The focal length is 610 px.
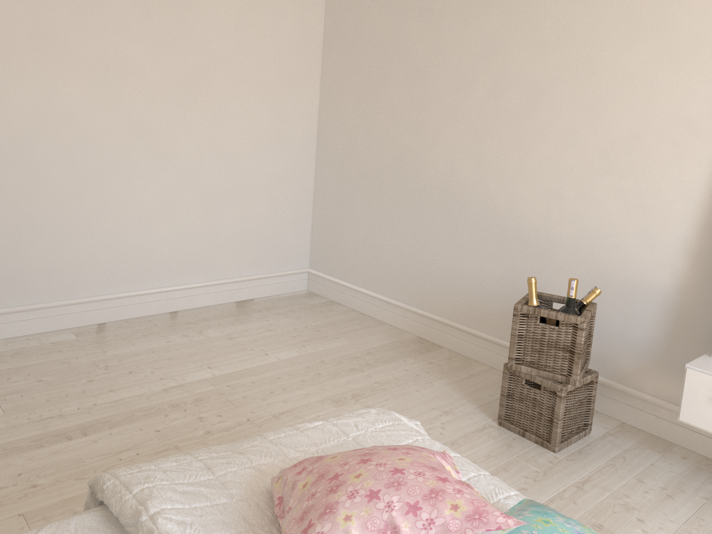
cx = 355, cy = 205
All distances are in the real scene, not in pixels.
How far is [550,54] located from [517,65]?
18cm

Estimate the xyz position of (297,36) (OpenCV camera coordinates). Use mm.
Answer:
(-382, -1097, 3990)

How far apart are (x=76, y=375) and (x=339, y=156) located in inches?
80.6

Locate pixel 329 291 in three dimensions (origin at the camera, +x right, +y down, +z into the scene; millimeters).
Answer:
(-177, 585, 4154)

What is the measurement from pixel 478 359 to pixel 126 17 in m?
2.60

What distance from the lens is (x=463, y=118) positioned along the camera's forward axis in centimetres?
327

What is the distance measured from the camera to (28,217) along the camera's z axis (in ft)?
10.2

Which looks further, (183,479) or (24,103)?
(24,103)

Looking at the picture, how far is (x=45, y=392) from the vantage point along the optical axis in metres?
2.56

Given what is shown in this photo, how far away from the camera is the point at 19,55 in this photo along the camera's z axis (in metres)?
2.96

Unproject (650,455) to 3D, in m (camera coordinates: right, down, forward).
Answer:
(1.15, 0.98, 2.39)

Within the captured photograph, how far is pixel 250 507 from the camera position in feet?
3.60

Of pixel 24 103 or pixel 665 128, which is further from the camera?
pixel 24 103

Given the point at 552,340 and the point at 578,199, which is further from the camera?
the point at 578,199

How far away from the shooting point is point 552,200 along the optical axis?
2892mm

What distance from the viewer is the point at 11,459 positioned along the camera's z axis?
2071 millimetres

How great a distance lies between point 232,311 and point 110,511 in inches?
106

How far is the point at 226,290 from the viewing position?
391 cm

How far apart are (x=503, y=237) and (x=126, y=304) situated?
212 cm

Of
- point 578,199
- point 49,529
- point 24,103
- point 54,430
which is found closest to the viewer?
point 49,529

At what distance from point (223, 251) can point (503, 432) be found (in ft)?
6.85

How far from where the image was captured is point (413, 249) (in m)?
3.58

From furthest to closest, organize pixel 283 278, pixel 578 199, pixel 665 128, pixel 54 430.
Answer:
pixel 283 278 → pixel 578 199 → pixel 665 128 → pixel 54 430
